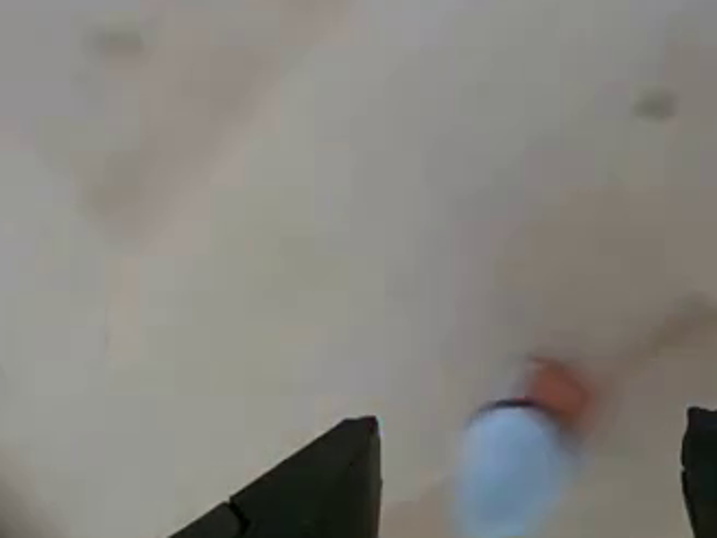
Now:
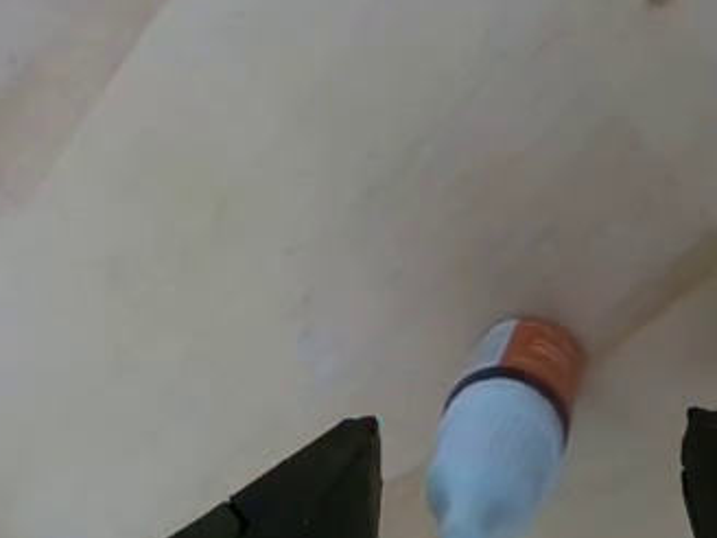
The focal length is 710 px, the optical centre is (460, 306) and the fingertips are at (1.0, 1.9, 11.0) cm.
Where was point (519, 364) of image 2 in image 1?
[532, 394]
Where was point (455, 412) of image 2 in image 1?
[474, 434]
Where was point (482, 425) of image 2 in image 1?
[497, 447]
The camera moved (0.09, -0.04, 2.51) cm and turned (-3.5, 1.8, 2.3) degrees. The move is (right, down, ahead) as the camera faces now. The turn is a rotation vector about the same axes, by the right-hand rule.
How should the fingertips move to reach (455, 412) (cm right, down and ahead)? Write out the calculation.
Match in image 1: (474, 434)
Lens distortion: small
Without the rotation = (474, 434) rotated by (3.5, -1.8, -2.3) degrees = (456, 389)
Shift in y = 389 - 412 = -23 px
Pixels from centre = 389 - 306 = 83 px
Depth = (focal length * move down - pixels from centre * move ahead) / shift = (710 * (-0.04) - 83 * 2.51) / (-23) = (-28.4 - 208.33) / (-23) = -236.73 / (-23) = 10.3 cm
Right of the camera = (x - centre x) * depth / focal length = (455 - 460) * 10.3 / 710 = -0.1 cm
Down from the camera = (y - centre y) * depth / focal length = (412 - 306) * 10.3 / 710 = 1.5 cm
Offset = (right, down, depth) - fingertips = (-0.1, 1.5, 10.3) - (1.0, 1.9, 11.0) = (-1.1, -0.4, -0.7) cm
If I closed now, would that point be between the fingertips? yes
